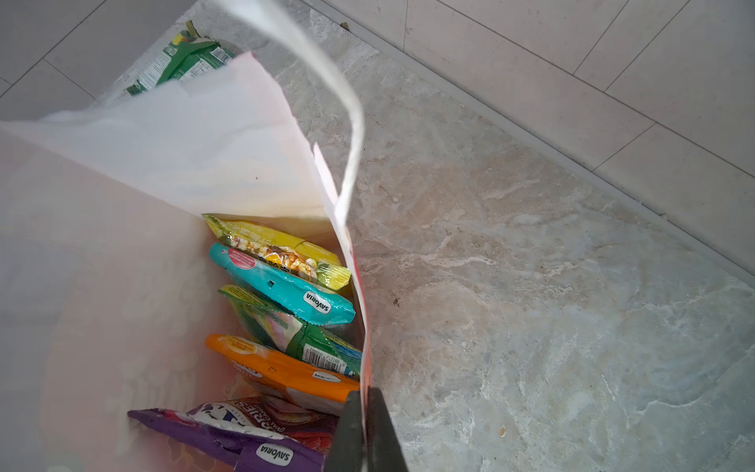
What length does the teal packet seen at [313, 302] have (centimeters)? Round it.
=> close to 13 cm
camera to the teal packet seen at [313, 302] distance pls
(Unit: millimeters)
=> It's roughly 202 mm from the lens.
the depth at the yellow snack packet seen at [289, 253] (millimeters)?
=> About 207 mm.
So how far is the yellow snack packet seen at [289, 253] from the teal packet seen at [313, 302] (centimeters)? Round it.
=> About 4 cm.
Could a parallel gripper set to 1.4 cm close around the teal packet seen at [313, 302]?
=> No.
